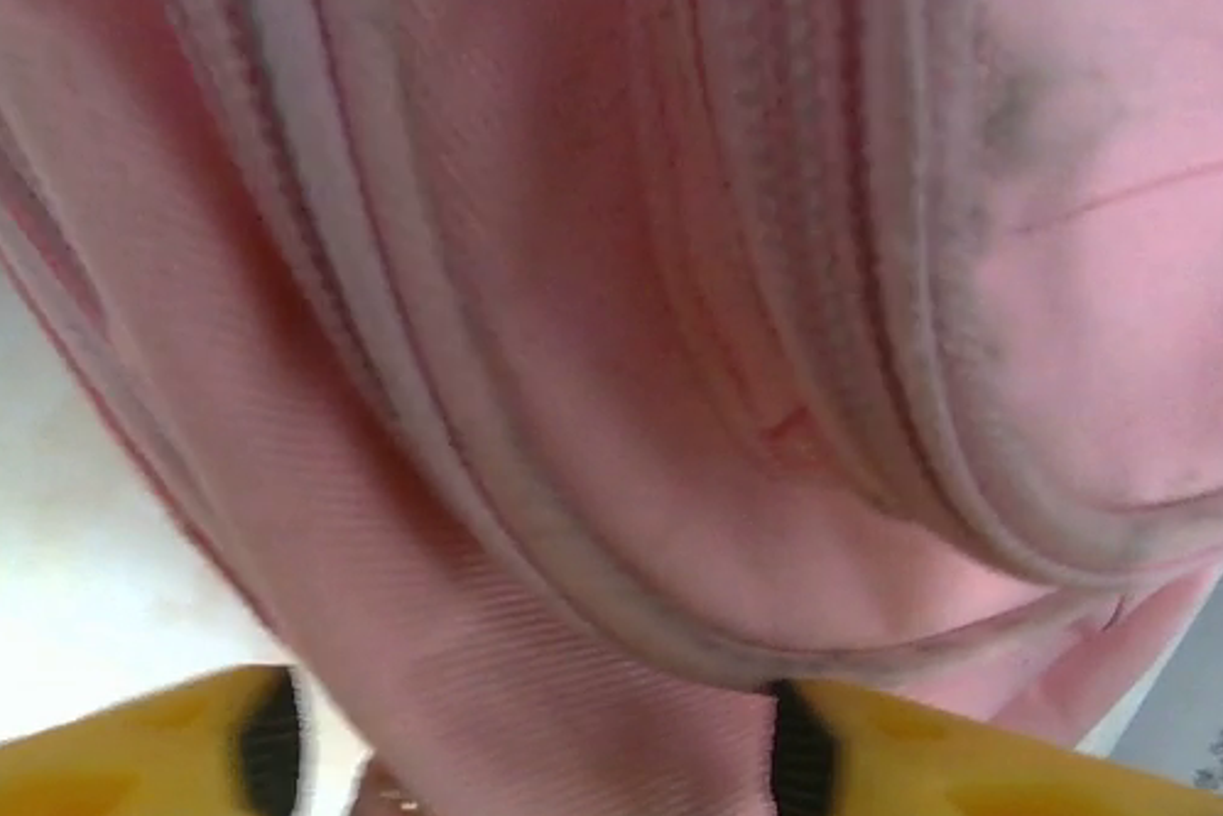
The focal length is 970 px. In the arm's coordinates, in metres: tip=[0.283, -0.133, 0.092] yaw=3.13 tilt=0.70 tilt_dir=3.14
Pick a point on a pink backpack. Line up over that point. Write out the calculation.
Pink backpack: at (621, 172)
Spot straight below the gripper: (212, 417)
Offset right in the image ≈ 0.010 m
Offset up in the image ≈ 0.051 m
Image right, in the arm's axes = (cos(yaw), sin(yaw)) = (cos(3.13), sin(3.13)) = (-1.000, 0.012)
Image up, in the arm's axes = (-sin(yaw), cos(yaw)) = (-0.012, -1.000)
Move = offset right × image right + offset up × image up = 0.010 × (-1.000, 0.012) + 0.051 × (-0.012, -1.000) = (-0.011, -0.051) m
New position = tip + move = (0.283, -0.133) + (-0.011, -0.051) = (0.272, -0.184) m
Length of the move = √((-0.011)² + (-0.051)²) = 0.052 m
Already lined up (within 0.02 m)? 0.052 ≥ 0.02, so no
